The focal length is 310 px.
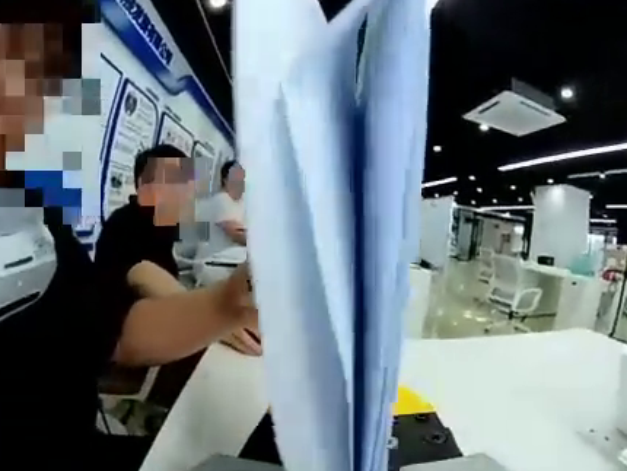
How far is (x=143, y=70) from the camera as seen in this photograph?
1.901 m

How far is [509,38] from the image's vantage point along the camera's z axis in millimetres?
1900

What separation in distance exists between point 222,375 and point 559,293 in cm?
370.5

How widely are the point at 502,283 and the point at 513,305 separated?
0.427m

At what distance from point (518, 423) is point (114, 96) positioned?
2.446 meters

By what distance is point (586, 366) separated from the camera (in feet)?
1.482

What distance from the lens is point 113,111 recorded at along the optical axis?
1646 millimetres

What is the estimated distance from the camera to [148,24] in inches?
66.94

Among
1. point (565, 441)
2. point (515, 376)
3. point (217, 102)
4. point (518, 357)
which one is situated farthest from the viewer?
point (217, 102)

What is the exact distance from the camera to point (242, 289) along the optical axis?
33.7cm

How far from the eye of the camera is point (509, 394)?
40.6 cm

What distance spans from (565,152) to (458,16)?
2991 millimetres

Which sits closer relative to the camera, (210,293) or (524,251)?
(210,293)

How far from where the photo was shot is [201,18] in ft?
7.445

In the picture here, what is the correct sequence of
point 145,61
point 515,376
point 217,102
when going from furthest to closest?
point 217,102 > point 145,61 > point 515,376

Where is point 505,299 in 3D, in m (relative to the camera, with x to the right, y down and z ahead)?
(2.077, 0.702, 2.828)

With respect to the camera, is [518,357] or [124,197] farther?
[124,197]

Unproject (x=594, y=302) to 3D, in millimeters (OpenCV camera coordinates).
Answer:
(3133, 752, 2313)

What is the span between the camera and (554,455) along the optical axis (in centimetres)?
22.2

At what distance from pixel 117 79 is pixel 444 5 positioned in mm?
2511

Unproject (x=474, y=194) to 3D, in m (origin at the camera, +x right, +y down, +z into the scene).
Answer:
(2.687, -0.709, 4.623)

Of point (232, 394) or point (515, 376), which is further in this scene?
point (515, 376)

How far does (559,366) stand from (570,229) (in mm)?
5712
